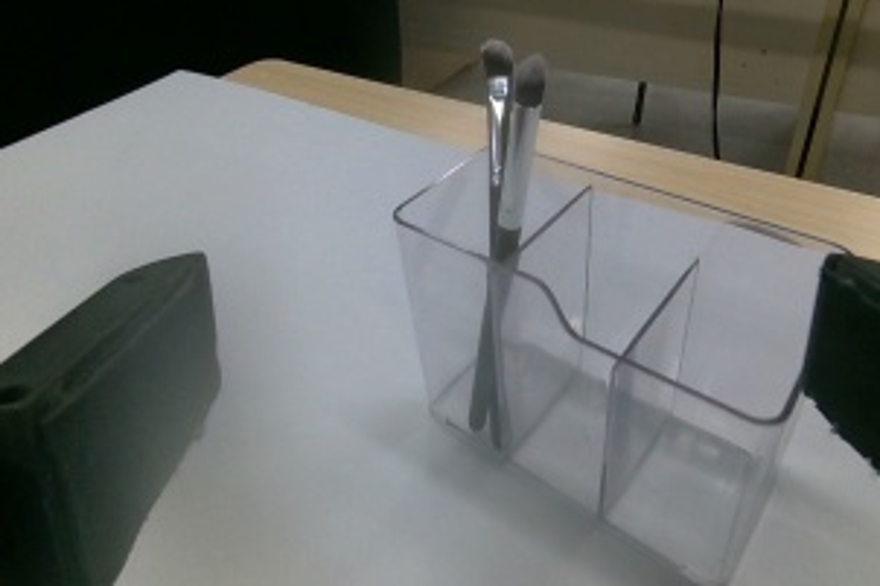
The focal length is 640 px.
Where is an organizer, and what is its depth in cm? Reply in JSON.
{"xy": [572, 339], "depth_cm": 18.2}
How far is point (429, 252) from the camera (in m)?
0.20
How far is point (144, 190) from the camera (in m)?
0.44
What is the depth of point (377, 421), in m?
0.27
